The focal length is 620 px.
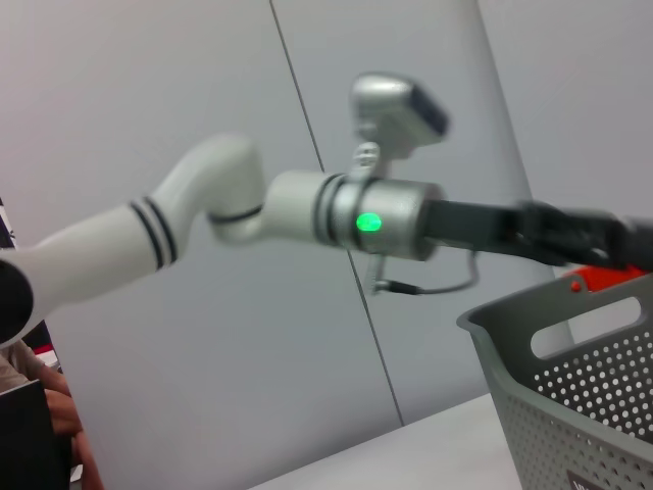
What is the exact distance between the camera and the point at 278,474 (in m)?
0.83

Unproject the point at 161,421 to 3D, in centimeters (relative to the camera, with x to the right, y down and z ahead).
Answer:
(-22.2, 22.5, 80.9)

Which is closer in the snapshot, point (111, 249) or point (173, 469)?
point (111, 249)

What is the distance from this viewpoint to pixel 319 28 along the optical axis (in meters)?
0.80

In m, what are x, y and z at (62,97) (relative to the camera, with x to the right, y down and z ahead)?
(-0.332, -0.185, 0.768)

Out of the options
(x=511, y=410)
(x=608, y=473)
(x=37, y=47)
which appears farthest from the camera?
(x=37, y=47)

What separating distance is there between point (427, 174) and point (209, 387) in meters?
0.41

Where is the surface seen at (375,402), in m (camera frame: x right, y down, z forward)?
(0.060, 0.214, 0.857)

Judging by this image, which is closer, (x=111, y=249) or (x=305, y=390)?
(x=111, y=249)

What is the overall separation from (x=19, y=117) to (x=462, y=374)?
669 millimetres

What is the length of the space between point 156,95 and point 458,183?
0.41 meters

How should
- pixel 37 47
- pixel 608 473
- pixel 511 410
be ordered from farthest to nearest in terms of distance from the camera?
pixel 37 47, pixel 511 410, pixel 608 473

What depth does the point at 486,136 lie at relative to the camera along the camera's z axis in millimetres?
848

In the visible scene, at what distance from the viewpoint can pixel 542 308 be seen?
0.54m

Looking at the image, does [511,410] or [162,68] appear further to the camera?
[162,68]

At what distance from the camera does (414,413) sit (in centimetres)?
86.7

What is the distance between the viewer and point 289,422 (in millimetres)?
837

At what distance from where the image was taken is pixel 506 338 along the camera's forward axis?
52.6 cm

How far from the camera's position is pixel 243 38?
78.3 cm

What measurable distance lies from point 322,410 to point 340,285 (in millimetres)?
173

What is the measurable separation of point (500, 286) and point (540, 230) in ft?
1.50

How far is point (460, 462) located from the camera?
688mm

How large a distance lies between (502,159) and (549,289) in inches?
13.97
